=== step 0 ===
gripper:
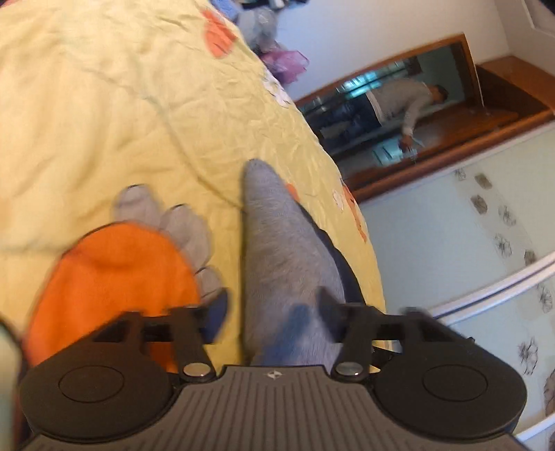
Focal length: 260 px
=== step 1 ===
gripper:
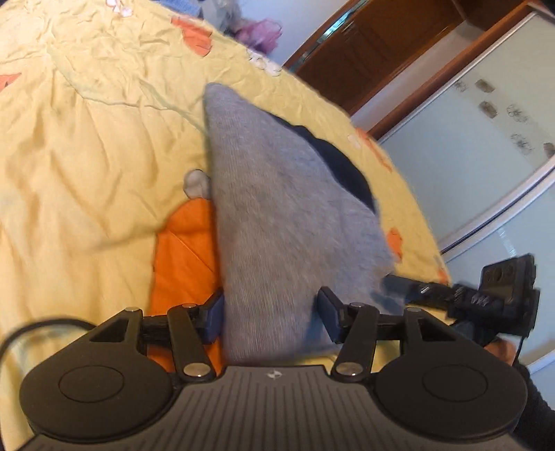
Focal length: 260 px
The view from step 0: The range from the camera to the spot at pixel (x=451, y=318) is 81.8 cm.
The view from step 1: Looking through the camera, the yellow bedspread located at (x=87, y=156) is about 14.0 cm away.
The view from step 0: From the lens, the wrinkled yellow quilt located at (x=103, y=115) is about 12.5 cm away.
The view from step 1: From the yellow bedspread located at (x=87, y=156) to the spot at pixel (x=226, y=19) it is 177.4 cm.
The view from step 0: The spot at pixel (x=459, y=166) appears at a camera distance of 116.9 cm.
